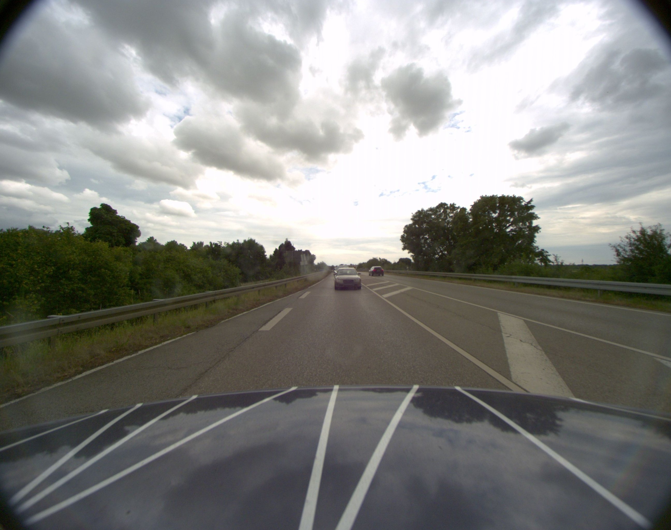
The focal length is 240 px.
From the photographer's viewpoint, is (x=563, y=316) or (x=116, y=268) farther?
(x=116, y=268)

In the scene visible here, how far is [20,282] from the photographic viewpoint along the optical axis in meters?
9.51

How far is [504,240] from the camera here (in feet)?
71.3

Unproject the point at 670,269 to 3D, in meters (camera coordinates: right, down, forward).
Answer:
(11.30, 0.05, 7.98)

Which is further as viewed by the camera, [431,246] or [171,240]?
[171,240]

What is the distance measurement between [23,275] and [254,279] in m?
40.7

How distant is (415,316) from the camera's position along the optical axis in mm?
7476

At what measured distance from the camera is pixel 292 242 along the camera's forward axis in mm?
46233

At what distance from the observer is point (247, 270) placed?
159 ft

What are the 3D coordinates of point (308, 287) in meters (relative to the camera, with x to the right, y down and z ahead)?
(-2.17, 1.56, 18.17)

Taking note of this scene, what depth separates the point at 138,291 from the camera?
15502mm

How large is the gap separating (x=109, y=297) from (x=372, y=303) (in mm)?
14108

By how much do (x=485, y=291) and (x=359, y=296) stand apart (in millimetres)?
7118

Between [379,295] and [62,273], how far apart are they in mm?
15949

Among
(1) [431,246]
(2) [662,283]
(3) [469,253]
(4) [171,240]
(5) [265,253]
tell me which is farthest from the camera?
(4) [171,240]

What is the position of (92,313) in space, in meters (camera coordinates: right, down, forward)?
(-12.81, 2.41, 12.37)

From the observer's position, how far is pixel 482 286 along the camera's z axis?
15.0 m

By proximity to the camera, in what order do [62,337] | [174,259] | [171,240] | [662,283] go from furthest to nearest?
[171,240]
[174,259]
[662,283]
[62,337]

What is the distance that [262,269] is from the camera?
55991 mm

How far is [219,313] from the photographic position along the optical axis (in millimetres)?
7794

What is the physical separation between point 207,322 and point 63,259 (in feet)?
34.0

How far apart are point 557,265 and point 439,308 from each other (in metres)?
11.4
